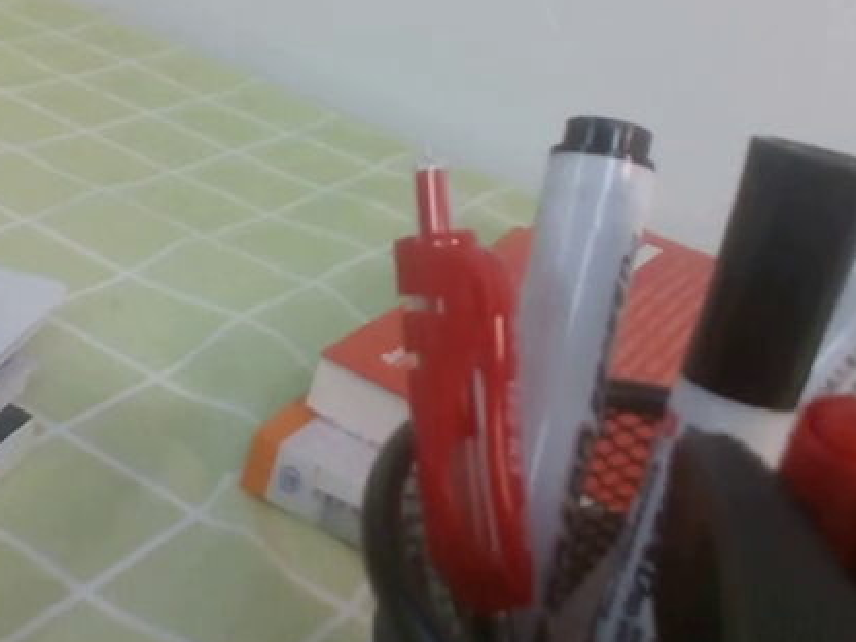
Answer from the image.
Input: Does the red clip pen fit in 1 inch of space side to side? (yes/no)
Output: Yes.
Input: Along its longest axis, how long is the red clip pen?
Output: 2.0 inches.
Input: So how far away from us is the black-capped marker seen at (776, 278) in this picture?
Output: 5.8 inches.
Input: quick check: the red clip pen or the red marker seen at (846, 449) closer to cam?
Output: The red marker.
